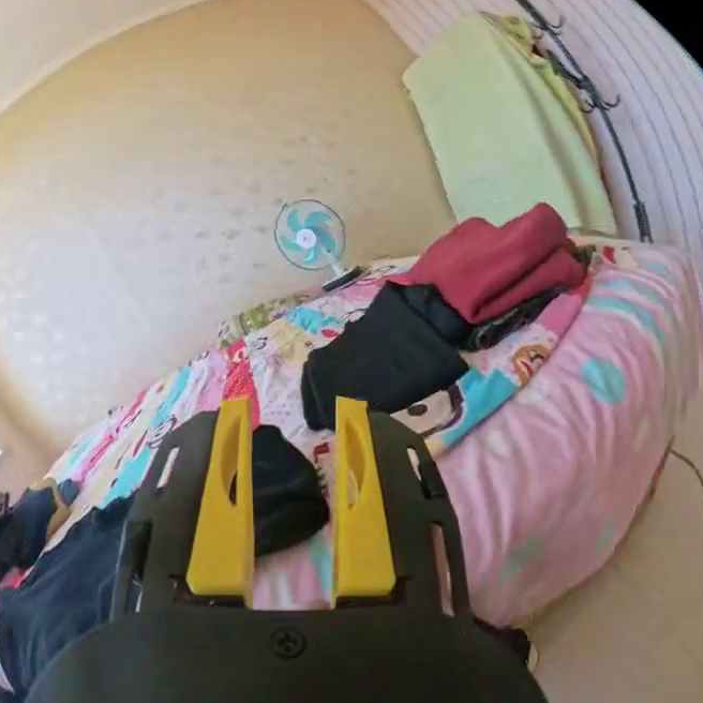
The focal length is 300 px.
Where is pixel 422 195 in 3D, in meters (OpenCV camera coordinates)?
(0.493, -1.024, 1.882)

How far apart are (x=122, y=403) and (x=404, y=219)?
2118 mm

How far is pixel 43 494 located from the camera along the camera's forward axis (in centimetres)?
44.7

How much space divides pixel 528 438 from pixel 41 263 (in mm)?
2236

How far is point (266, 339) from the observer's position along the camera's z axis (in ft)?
3.97

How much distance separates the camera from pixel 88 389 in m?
1.39

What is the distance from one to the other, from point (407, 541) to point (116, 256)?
1910 millimetres

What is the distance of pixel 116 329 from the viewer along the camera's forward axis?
4.595 ft

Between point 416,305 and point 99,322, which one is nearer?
point 416,305

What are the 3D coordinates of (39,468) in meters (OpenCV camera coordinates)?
(-2.074, 0.688, 1.174)

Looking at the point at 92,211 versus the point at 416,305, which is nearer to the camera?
the point at 416,305

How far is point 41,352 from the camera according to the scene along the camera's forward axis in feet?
3.99

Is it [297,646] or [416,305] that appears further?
[416,305]

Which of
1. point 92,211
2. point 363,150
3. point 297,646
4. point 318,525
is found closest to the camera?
point 297,646

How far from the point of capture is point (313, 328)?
1.01 m

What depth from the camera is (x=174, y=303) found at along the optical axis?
4.932ft

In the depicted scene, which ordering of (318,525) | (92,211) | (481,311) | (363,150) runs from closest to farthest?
(318,525) < (481,311) < (92,211) < (363,150)

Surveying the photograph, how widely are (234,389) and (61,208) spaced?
168.2 cm

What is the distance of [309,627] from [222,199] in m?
1.83

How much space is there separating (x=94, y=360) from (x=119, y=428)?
69.9cm

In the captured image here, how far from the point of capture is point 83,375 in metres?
1.36

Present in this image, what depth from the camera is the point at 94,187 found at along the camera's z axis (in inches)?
47.08

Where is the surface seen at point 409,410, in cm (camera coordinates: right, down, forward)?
(7.2, 7.0, 36.2)
